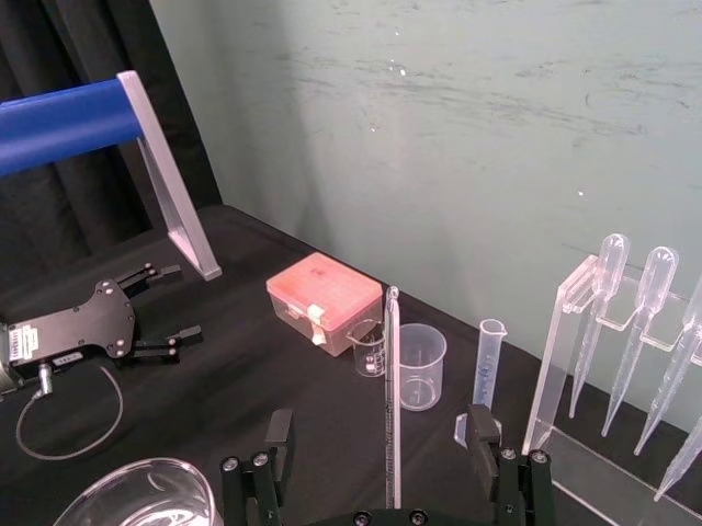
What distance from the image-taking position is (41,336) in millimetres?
368

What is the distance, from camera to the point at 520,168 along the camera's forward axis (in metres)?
0.652

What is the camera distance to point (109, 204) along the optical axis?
1.008 m

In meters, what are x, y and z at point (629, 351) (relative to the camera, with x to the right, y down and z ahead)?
(0.167, 0.050, 0.261)

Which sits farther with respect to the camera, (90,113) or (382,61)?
(382,61)

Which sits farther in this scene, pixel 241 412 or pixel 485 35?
pixel 485 35

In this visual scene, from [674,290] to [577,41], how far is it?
347 millimetres

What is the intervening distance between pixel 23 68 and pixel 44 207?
0.992ft

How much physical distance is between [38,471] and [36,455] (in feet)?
0.050

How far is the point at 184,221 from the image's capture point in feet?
1.943

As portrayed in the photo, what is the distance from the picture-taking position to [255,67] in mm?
1020

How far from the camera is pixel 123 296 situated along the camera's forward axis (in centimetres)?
40.6

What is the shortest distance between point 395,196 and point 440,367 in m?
0.552

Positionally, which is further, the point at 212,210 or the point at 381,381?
the point at 212,210

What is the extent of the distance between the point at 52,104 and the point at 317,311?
1.245 ft

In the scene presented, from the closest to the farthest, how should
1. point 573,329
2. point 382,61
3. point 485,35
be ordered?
point 573,329
point 485,35
point 382,61

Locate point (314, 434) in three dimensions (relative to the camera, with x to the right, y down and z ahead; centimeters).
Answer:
(-3.9, 15.5, 40.6)

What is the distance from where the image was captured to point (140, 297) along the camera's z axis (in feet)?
2.027

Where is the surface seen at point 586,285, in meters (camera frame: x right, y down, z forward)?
(0.138, 0.009, 0.257)

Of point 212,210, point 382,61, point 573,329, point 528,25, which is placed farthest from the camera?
point 212,210

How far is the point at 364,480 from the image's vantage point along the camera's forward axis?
1.202 ft

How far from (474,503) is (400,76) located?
0.646 meters

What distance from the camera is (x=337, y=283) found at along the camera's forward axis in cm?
50.4
